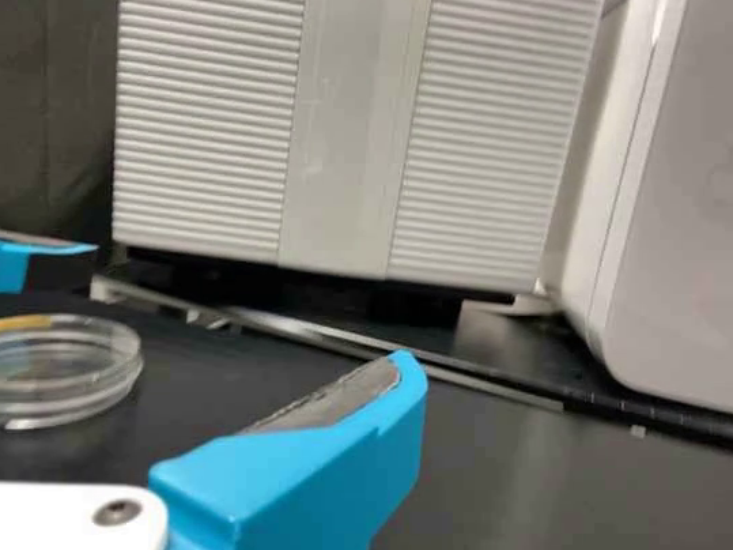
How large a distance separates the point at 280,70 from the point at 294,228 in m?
0.111

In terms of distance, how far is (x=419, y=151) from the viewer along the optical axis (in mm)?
435

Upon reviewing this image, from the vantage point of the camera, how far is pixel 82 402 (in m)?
0.273

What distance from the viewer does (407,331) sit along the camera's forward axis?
0.464 metres

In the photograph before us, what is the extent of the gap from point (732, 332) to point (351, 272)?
252mm

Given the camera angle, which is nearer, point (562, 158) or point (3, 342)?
point (3, 342)

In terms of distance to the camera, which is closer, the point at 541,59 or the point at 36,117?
the point at 541,59

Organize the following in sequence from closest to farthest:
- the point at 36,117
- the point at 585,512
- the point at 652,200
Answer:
the point at 585,512, the point at 652,200, the point at 36,117

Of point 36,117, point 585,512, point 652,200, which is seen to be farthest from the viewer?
point 36,117

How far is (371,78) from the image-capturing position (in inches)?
16.46

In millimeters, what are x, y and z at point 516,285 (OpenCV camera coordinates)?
(118, 8, 473)

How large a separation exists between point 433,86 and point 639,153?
0.465ft

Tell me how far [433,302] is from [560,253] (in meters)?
0.116

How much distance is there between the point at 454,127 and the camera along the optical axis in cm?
43.2

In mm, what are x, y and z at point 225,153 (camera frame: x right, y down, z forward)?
(-102, -88, 429)

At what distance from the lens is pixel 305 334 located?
0.443 meters

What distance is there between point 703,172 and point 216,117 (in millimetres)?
314

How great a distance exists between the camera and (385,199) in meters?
0.443

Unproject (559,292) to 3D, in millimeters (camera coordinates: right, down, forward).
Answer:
(157, 14, 490)

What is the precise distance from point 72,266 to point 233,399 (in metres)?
0.143

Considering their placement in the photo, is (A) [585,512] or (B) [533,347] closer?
(A) [585,512]

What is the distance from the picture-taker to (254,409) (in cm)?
30.8

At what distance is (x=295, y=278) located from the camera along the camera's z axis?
0.480 m
